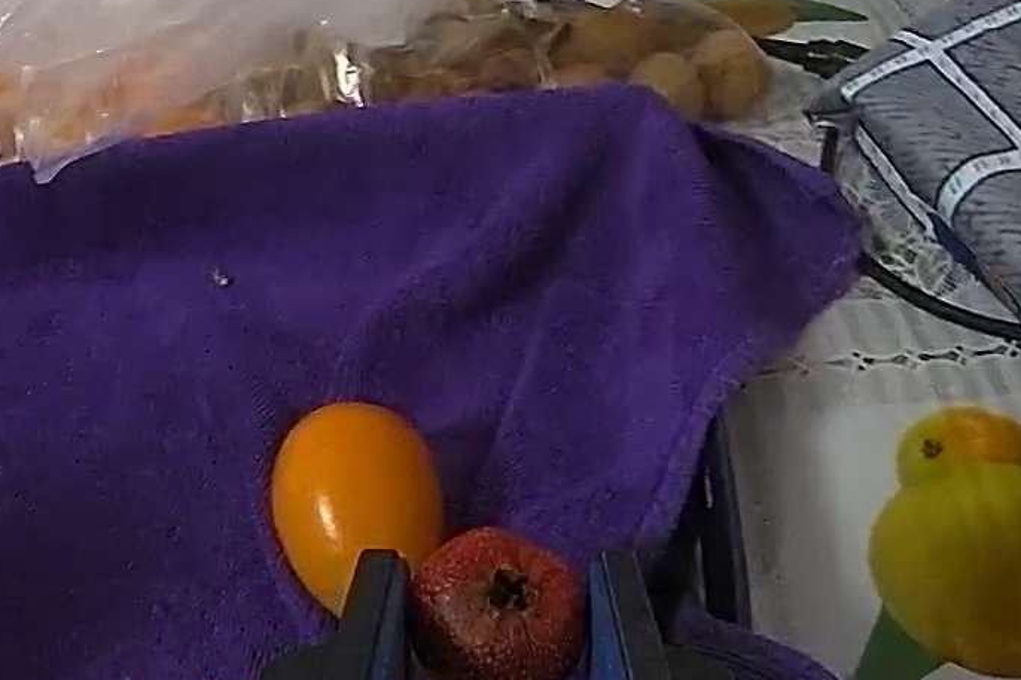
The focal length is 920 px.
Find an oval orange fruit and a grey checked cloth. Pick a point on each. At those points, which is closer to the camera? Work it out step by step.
Oval orange fruit: at (357, 487), depth ≈ 15.4 cm
Grey checked cloth: at (1002, 116), depth ≈ 19.1 cm
Depths: 15.4 < 19.1
Answer: oval orange fruit
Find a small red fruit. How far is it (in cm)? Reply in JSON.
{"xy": [497, 607], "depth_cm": 11.0}
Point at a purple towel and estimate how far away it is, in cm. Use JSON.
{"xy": [11, 405], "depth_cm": 21.9}
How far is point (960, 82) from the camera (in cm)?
20.0
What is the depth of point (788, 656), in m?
0.114
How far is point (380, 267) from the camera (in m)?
0.225
